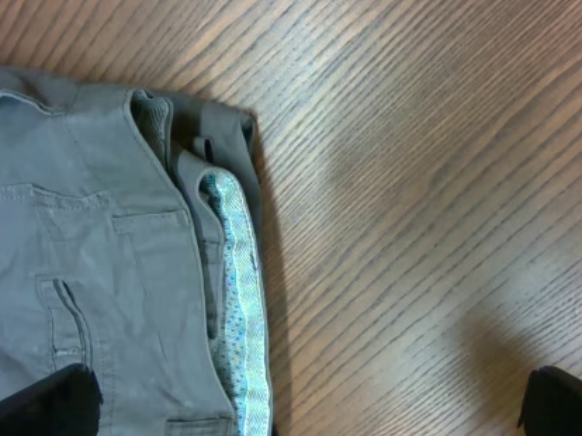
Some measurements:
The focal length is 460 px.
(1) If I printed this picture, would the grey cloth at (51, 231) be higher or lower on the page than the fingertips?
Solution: higher
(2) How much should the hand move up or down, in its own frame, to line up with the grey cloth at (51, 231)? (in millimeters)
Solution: down: 60
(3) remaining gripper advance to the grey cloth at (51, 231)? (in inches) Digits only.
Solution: 7.9
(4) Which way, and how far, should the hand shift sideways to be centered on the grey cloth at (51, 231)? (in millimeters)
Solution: left: 175
